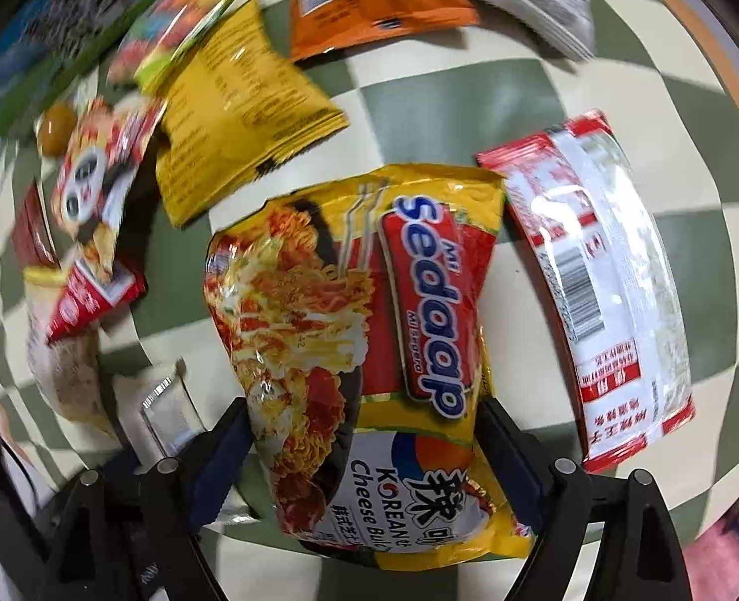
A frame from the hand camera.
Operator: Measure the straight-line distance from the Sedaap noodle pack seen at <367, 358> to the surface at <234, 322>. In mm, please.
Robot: 43 millimetres.
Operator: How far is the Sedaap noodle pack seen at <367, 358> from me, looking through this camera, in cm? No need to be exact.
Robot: 8 centimetres.
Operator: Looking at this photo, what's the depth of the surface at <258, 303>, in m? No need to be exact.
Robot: 0.09 metres.
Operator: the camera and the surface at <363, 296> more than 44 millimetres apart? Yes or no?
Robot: Yes.
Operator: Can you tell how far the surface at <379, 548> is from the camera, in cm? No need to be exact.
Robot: 8 centimetres.
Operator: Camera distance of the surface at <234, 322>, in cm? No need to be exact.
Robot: 9 centimetres.
